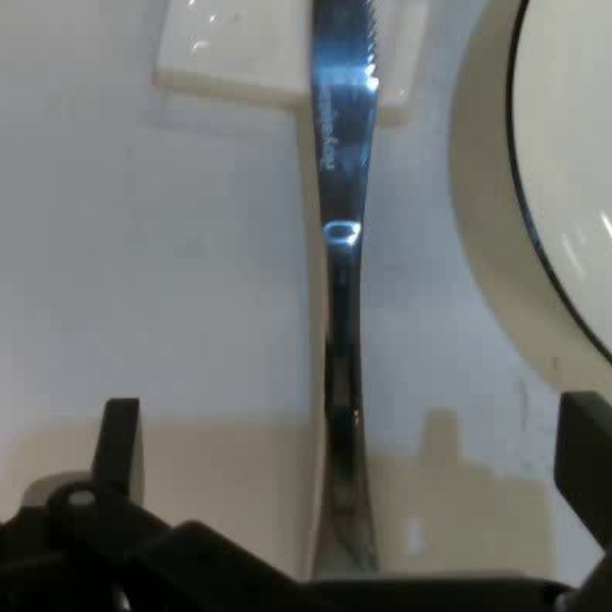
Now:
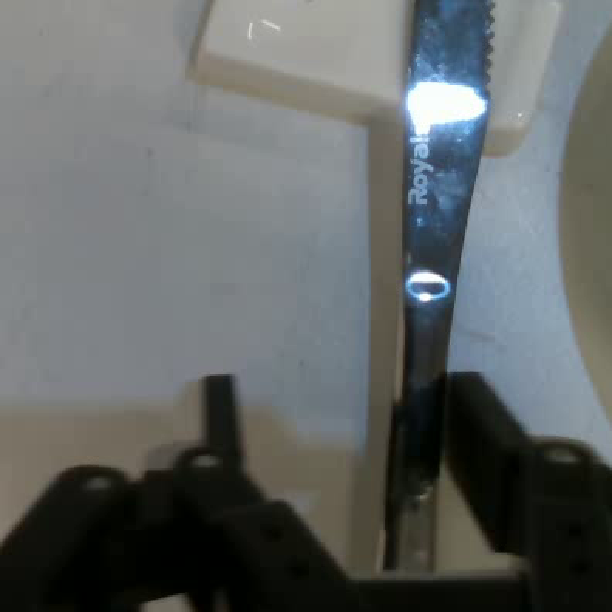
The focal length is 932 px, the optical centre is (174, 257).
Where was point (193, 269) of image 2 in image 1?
[169, 235]
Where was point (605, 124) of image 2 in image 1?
[480, 92]
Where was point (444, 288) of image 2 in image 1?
[354, 230]
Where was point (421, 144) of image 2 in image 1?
[326, 123]
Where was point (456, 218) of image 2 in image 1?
[358, 176]
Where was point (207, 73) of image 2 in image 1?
[168, 81]
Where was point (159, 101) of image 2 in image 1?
[134, 107]
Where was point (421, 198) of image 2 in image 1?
[329, 164]
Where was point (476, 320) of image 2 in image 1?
[389, 256]
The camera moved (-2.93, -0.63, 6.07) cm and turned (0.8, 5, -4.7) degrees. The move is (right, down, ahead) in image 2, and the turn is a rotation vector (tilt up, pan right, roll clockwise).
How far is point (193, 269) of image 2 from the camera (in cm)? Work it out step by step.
Match in image 1: (169, 235)
Lens distortion: small
Without the rotation = (169, 235) rotated by (-0.8, -5, 4.7) degrees = (89, 244)
Parallax in x = 89 - 193 = -104 px
Pixels from centre = 89 - 174 = -85 px
Depth = (focal length * move right - pixels from centre * move ahead) / parallax = (932 * (-2.93) - (-85) * 6.07) / (-104) = (-2730.76 - (-515.95)) / (-104) = -2214.81 / (-104) = 21.3 cm
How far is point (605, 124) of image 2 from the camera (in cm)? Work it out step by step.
Match in image 1: (480, 92)
Lens distortion: small
Without the rotation = (480, 92) rotated by (-0.8, -5, 4.7) degrees = (403, 131)
Parallax in x = 403 - 605 = -202 px
Pixels from centre = 403 - 174 = 229 px
Depth = (focal length * move right - pixels from centre * move ahead) / parallax = (932 * (-2.93) - 229 * 6.07) / (-202) = (-2730.76 - 1390.03) / (-202) = -4120.79 / (-202) = 20.4 cm
